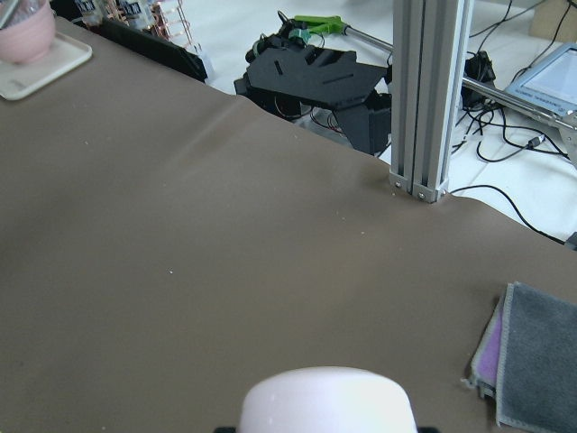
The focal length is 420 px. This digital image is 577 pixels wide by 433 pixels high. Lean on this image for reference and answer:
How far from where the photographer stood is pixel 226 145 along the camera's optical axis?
26.12 inches

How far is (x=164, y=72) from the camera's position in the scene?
85.4cm

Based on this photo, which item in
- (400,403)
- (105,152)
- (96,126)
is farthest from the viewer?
(96,126)

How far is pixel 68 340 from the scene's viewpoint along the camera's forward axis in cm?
48.1

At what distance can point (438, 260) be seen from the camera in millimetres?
461

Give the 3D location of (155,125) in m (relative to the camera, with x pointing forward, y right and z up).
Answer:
(0.737, -0.237, 0.158)

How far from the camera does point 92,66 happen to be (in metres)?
0.93

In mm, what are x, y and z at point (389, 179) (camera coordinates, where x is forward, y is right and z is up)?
(549, 131, 48)

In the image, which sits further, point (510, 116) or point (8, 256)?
point (510, 116)

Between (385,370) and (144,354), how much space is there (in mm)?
254

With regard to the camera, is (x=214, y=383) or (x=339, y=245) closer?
(x=214, y=383)

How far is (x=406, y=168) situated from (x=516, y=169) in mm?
267

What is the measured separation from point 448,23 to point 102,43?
910 mm

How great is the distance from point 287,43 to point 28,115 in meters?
0.54

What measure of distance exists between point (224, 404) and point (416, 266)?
0.806ft

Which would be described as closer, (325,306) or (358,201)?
(325,306)

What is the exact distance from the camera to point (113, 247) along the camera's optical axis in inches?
22.19

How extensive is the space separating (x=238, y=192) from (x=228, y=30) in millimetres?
757

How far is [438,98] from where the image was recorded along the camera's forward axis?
15.90 inches

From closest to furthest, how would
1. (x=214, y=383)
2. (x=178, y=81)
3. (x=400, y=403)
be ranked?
(x=400, y=403) < (x=214, y=383) < (x=178, y=81)

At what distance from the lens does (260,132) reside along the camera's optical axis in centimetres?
67.0

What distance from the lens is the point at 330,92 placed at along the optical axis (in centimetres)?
67.1

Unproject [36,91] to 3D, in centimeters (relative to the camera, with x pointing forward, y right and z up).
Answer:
(90.4, -55.0, 26.9)
